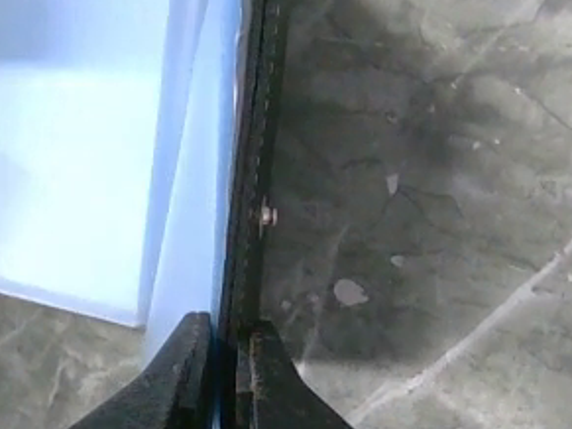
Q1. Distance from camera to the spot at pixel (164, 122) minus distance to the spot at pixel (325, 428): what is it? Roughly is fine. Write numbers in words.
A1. ten centimetres

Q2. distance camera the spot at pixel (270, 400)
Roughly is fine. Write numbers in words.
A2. ten centimetres

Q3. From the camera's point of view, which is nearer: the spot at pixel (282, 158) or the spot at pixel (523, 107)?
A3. the spot at pixel (523, 107)

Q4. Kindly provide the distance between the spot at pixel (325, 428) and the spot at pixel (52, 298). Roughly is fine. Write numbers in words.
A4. fourteen centimetres

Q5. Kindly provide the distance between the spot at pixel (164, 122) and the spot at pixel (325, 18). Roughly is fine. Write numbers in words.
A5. five centimetres

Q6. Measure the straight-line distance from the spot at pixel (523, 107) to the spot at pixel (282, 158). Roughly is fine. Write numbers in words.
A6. six centimetres

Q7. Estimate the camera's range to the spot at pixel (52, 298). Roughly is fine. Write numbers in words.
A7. twenty-one centimetres

